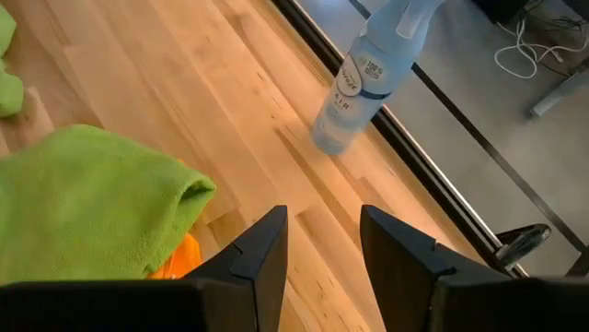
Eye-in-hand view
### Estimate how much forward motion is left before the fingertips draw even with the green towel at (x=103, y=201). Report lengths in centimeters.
13.8 cm

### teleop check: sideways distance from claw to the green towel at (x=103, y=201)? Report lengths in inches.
left by 7.3 in

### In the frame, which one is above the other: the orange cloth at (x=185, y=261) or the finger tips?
the finger tips

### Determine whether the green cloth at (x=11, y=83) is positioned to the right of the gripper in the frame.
no

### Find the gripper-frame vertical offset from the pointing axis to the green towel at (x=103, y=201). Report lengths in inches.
down by 2.6 in

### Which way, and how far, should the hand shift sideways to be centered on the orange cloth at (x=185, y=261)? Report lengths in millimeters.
left by 123 mm

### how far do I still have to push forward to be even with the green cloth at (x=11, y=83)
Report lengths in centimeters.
23.5 cm

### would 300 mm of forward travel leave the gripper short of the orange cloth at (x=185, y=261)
no

